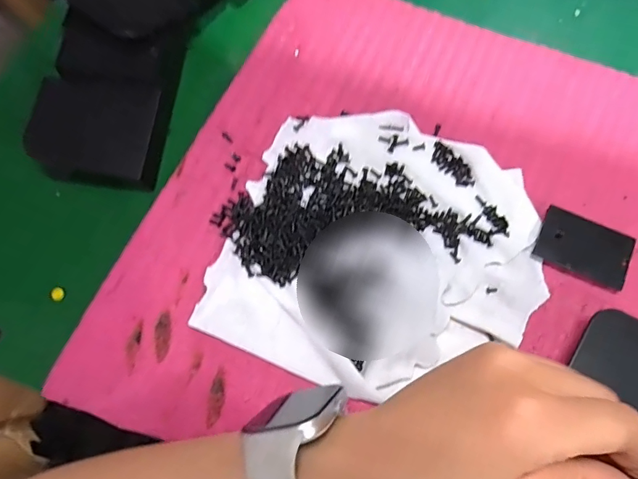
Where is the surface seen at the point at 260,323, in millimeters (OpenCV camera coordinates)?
(-32, 48, 264)

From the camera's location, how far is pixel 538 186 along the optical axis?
27.3 cm

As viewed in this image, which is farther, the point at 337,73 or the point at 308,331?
the point at 337,73

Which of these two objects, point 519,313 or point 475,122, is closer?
point 519,313

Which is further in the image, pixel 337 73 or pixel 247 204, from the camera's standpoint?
pixel 337 73

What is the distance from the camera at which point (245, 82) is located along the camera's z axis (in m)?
0.33

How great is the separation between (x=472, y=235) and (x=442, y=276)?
0.04 m

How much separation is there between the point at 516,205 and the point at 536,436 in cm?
16.5

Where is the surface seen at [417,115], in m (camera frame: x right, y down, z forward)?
(0.068, -0.083, 0.303)

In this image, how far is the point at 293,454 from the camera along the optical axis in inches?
7.02

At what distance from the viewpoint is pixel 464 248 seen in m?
0.26

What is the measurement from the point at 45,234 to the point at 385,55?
0.29 m

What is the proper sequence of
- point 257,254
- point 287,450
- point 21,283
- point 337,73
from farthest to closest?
point 21,283
point 337,73
point 257,254
point 287,450

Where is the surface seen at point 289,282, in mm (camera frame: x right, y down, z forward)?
(-15, 25, 268)

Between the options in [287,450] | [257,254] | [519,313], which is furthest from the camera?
[257,254]

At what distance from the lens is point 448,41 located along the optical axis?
0.32m

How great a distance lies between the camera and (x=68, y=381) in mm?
269

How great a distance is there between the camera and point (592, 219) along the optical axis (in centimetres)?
26.1

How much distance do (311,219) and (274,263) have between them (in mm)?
34

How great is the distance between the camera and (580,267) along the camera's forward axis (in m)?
0.25

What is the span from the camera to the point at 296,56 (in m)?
0.33

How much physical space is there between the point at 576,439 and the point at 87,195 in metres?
0.38
